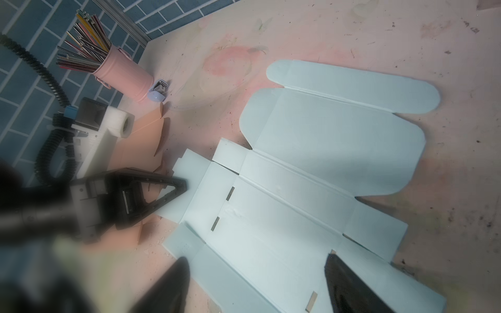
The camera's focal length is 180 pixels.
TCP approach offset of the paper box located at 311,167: 0.131 metres
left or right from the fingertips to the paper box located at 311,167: right
